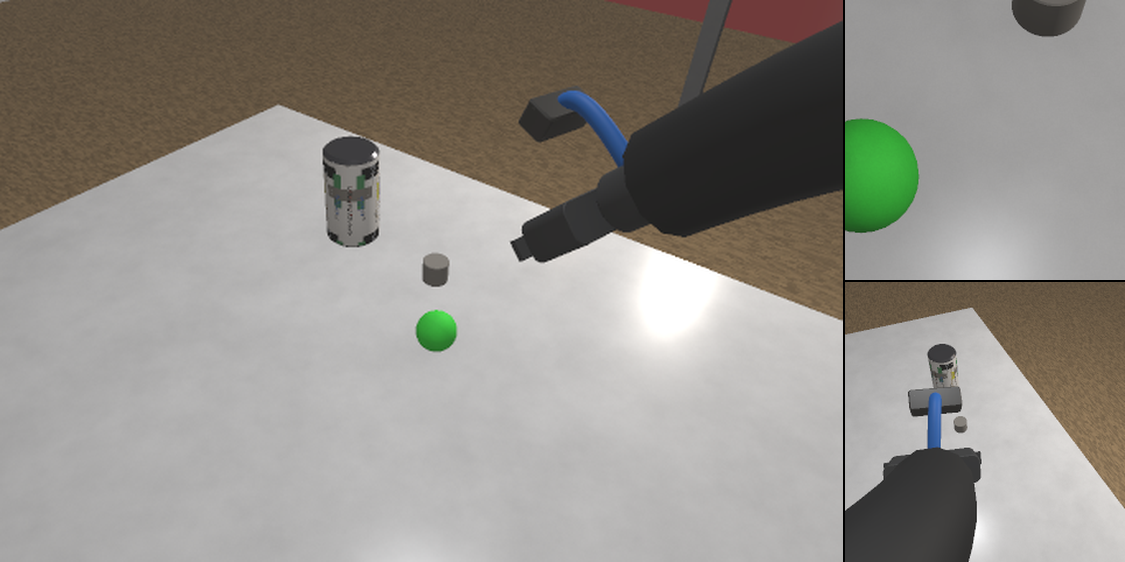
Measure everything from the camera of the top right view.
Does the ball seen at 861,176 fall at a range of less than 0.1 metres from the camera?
no
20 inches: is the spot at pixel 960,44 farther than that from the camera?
no
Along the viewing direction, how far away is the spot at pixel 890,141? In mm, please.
about 239 millimetres
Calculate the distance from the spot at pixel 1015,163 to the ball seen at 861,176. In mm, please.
about 72 millimetres
